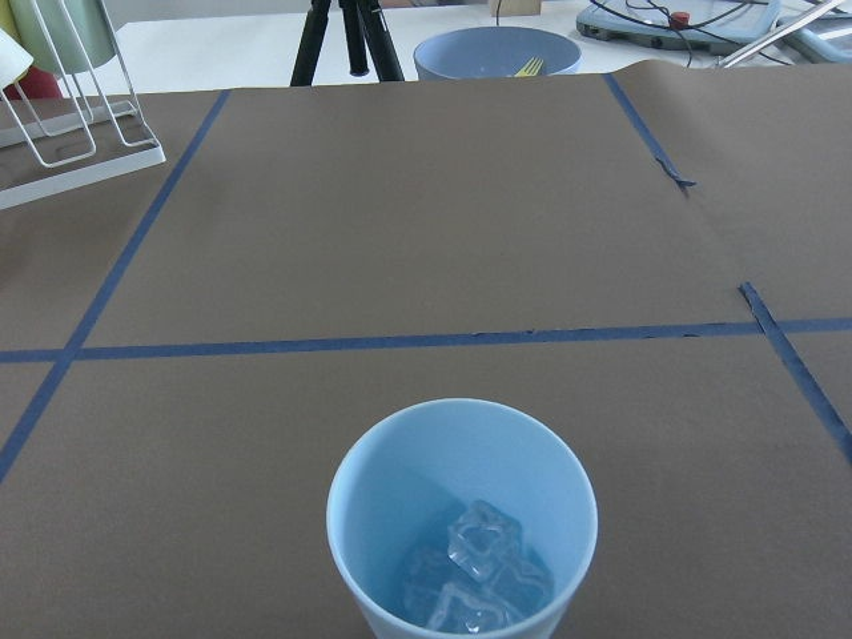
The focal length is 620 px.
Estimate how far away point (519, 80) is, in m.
0.643
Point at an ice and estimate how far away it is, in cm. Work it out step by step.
Pixel: (483, 535)
Edges: (460, 565), (506, 516)
Span in the image = √((506 − 460)² + (565 − 516)²) = 67 px
Real span ≈ 2.5 cm
Depth = focal length × real span ÷ span in the image = 620 × 2.5 ÷ 67 = 23.1 cm
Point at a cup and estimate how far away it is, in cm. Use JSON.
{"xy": [439, 455], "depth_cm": 21.7}
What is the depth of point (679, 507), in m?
0.269
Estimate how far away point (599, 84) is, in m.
0.629
